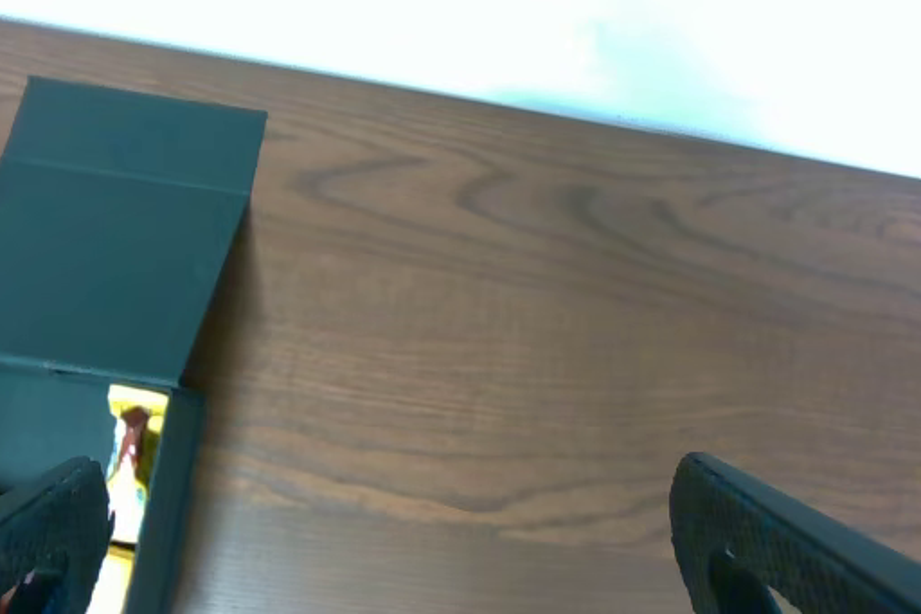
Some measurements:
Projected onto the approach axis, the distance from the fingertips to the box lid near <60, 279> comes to 28 centimetres.
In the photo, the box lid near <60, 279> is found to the left of the gripper.
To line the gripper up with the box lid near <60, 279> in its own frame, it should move 22 centimetres to the left and 9 centimetres down.
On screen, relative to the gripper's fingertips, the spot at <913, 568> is lower.
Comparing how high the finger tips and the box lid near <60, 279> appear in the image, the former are lower.
